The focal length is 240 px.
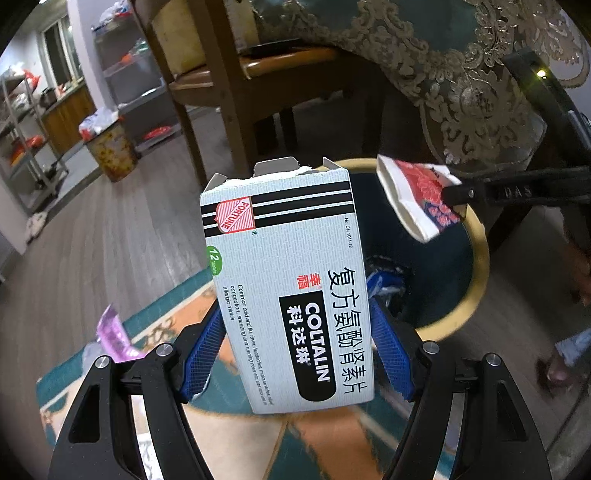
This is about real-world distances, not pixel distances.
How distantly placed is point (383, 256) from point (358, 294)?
35.4 cm

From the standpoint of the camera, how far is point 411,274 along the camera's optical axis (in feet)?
1.236

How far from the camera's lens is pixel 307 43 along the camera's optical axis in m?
0.305

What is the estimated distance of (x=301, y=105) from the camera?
45.36 inches

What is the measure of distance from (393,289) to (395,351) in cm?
30.2

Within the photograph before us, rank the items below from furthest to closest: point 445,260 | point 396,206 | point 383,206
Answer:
1. point 383,206
2. point 445,260
3. point 396,206

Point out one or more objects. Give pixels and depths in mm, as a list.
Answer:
- purple wrapper (112, 333): 201 mm
- trash bin (476, 265): 197 mm
- white Coltalin medicine box (289, 284): 100 mm
- teal-and-orange mat (318, 433): 149 mm

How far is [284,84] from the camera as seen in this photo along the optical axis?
285mm

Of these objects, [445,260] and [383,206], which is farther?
[383,206]

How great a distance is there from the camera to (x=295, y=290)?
10.0cm

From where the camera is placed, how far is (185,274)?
0.549 meters

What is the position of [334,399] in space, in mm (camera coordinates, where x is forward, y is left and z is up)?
(101, -20, -84)

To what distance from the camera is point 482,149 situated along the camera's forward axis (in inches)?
8.47

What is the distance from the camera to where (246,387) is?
0.101 m

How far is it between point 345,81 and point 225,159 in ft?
2.107

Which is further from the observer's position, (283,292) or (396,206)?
(396,206)

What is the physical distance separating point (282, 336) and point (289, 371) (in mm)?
20

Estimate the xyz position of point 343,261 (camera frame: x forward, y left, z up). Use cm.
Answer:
(10.0, -2.1, -0.9)
